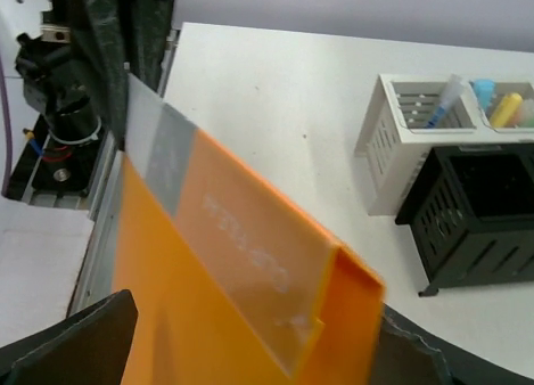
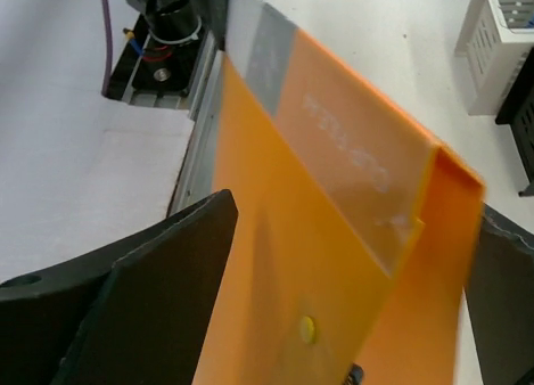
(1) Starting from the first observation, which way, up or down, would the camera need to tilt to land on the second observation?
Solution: down
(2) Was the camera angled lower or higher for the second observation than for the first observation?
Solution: lower
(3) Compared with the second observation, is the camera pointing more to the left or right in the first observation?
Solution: right
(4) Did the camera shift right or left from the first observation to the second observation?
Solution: left
